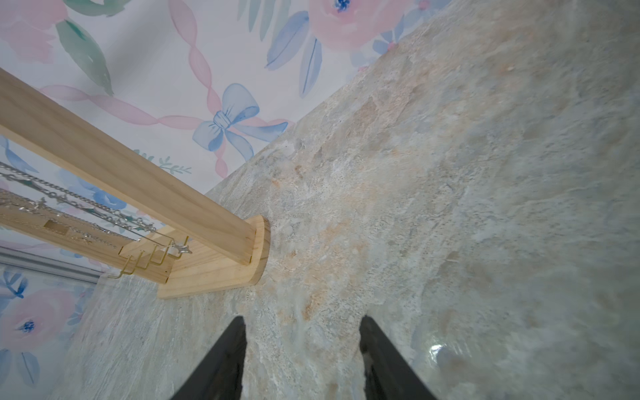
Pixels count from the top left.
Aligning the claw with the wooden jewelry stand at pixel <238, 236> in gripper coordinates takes 3.3 inches left and 2.8 inches down.
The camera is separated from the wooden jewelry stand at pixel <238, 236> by 10.7 inches.
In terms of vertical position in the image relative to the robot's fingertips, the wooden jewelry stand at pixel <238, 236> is further up.
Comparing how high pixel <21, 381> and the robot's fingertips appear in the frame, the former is lower.
